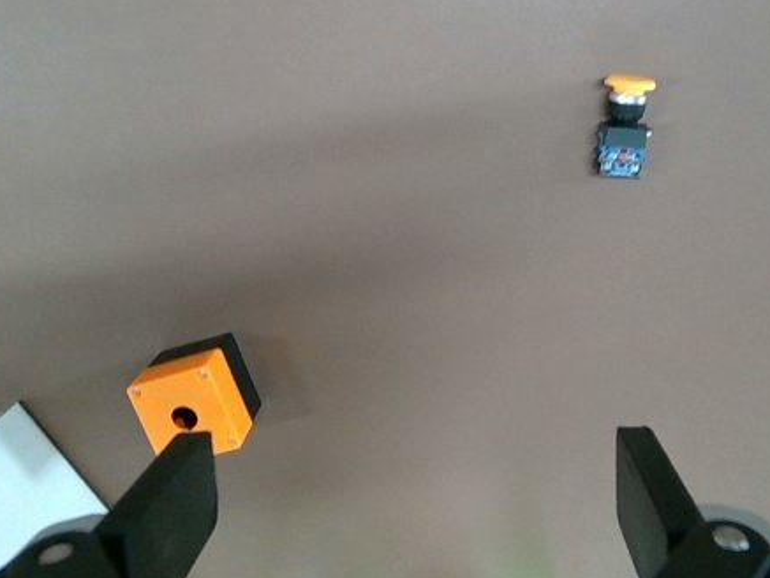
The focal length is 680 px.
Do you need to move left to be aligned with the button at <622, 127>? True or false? false
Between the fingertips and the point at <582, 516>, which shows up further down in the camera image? The point at <582, 516>.
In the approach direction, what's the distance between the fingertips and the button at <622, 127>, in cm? Approx. 37.9 centimetres.
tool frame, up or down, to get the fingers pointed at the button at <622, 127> Up.
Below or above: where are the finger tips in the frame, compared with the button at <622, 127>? Below.
